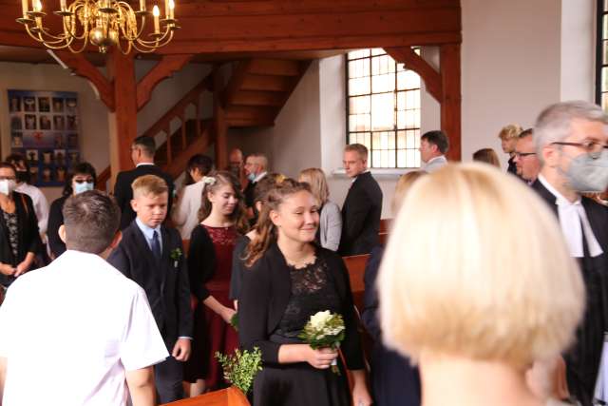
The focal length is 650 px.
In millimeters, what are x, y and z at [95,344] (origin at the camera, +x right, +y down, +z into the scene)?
(-701, 476, 2172)

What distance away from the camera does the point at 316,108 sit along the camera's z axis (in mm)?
11961

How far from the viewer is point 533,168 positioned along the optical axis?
381 centimetres

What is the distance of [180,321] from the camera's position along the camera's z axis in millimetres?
3842

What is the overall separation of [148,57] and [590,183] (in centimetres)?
873

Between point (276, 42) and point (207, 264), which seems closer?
point (207, 264)

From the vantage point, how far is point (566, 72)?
7.80 m

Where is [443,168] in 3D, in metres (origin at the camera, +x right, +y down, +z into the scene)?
(0.26, -0.06, 1.18)

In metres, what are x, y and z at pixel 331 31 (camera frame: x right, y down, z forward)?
(0.37, -2.36, 8.91)

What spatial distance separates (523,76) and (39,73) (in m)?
8.59

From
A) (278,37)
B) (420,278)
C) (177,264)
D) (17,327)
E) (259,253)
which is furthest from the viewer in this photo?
(278,37)

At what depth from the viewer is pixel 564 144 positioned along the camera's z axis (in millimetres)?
2504

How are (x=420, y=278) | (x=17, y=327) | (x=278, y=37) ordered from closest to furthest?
1. (x=420, y=278)
2. (x=17, y=327)
3. (x=278, y=37)

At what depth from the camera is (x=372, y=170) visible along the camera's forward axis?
11.4 meters

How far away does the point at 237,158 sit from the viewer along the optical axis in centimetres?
991

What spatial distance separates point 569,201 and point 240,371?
1553 millimetres

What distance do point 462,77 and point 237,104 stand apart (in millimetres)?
4820

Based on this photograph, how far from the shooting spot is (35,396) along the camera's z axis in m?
2.16

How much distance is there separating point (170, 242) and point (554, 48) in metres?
5.92

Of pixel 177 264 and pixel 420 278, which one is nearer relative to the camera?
pixel 420 278

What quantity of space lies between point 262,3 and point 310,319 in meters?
6.86

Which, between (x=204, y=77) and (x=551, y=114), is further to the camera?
(x=204, y=77)

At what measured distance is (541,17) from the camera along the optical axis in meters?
7.97
